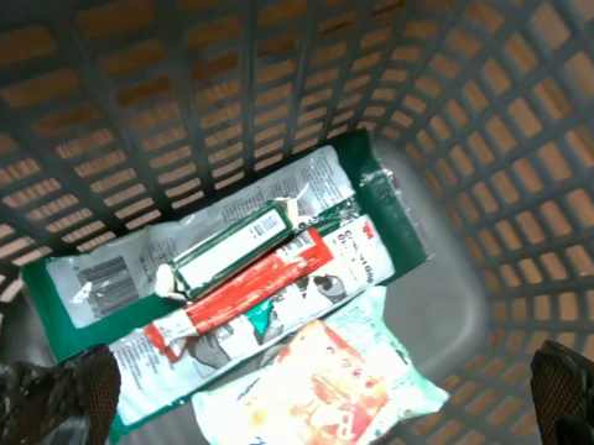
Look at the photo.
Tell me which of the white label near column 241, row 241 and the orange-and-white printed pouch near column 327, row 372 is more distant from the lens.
the white label

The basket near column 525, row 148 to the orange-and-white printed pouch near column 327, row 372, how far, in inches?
around 7.7in

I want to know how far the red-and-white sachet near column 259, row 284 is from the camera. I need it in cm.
around 31.6cm

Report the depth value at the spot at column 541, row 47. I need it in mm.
around 215mm

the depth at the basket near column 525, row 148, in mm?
around 257mm

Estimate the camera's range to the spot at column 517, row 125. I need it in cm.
around 25.4cm

